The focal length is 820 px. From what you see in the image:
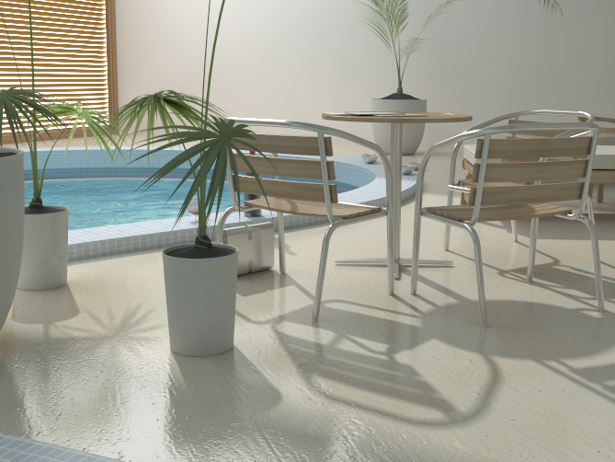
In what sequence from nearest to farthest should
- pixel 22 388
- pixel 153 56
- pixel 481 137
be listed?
pixel 22 388, pixel 481 137, pixel 153 56

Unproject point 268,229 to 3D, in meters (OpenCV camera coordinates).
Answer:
(-0.18, -0.01, 3.77)

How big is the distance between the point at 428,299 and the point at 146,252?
1.58 m

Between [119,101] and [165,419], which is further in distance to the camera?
[119,101]

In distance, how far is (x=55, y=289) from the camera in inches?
137

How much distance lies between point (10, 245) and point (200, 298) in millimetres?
605

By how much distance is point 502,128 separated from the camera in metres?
2.87

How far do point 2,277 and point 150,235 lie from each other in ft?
5.71

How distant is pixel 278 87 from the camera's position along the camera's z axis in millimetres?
11203

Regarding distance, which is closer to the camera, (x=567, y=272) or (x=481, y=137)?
(x=567, y=272)

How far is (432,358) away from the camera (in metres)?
2.63

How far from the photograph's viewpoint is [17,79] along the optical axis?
10.9 metres

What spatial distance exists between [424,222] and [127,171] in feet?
16.7

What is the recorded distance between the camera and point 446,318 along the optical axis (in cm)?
305

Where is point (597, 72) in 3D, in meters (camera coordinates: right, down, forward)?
(3.38, -1.85, 9.34)

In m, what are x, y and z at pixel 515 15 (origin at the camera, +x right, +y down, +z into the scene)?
(2.50, -2.59, 9.64)

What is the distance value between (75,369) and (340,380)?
32.0 inches

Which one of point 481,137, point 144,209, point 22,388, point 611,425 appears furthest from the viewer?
point 481,137

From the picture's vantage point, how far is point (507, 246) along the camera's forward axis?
14.3 feet

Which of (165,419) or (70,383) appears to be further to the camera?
(70,383)

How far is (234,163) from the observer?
2305 millimetres

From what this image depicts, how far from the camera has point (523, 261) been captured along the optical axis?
157 inches

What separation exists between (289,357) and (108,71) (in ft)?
34.2
